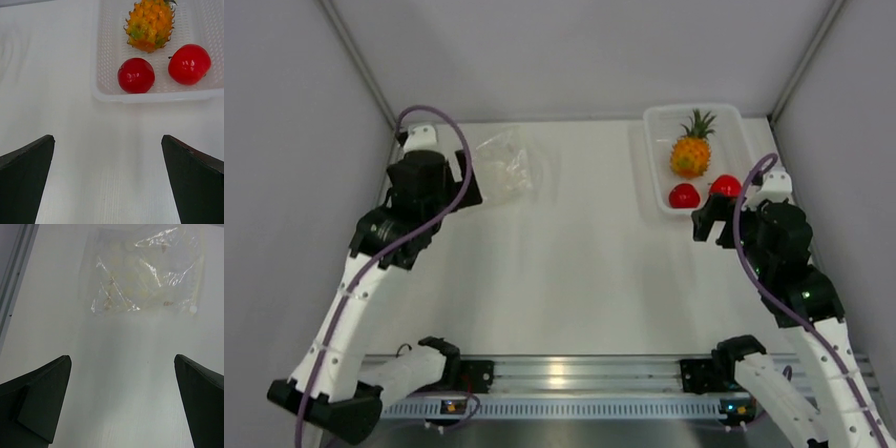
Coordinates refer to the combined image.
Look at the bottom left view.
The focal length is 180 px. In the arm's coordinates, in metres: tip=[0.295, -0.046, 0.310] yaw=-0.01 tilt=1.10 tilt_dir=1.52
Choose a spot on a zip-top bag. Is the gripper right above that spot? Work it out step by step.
Zip-top bag: pixel (149, 270)
Where the gripper would land: (113, 372)
Error right in the image ≈ 0.093 m
Error up in the image ≈ 0.267 m
Image right, in the arm's axes = (cos(yaw), sin(yaw)) = (cos(-0.01), sin(-0.01)) = (1.000, -0.010)
Image up, in the arm's axes = (-sin(yaw), cos(yaw)) = (0.010, 1.000)
Move = error right × image right + error up × image up = 0.093 × (1.000, -0.010) + 0.267 × (0.010, 1.000) = (0.096, 0.266) m
Target = tip + move = (0.295, -0.046) + (0.096, 0.266) = (0.391, 0.220) m
Distance to move = √(0.096² + 0.266²) = 0.283 m
Lined up (within 0.02 m)? 0.283 ≥ 0.02, so no
